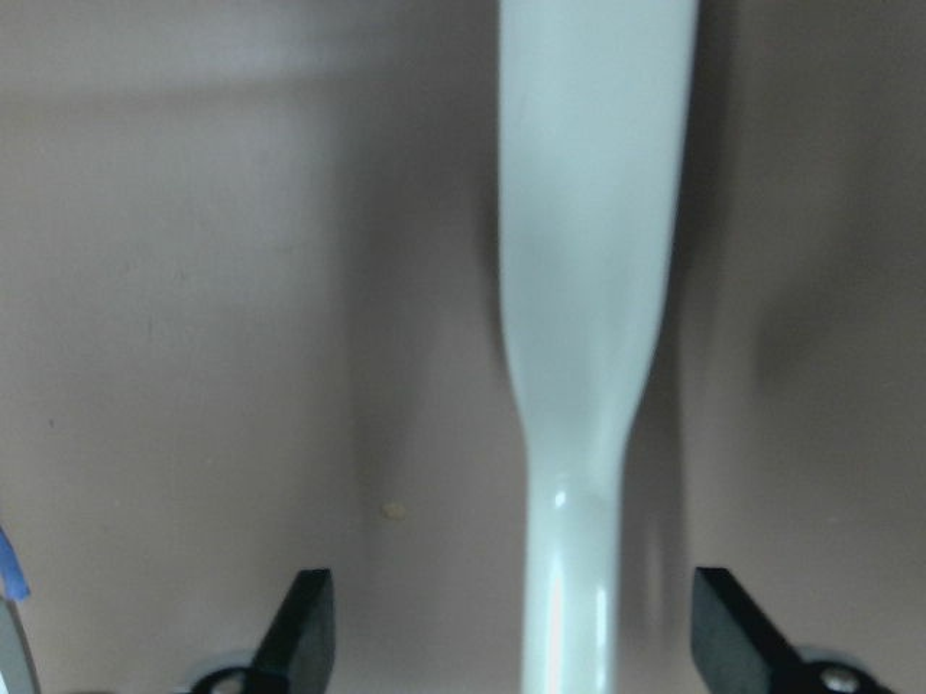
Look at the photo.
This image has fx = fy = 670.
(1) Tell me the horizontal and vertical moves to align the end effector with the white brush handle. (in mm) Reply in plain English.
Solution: The move is 19 mm right and 123 mm up.
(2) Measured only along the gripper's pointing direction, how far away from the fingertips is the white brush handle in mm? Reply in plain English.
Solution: 14 mm along the approach axis.
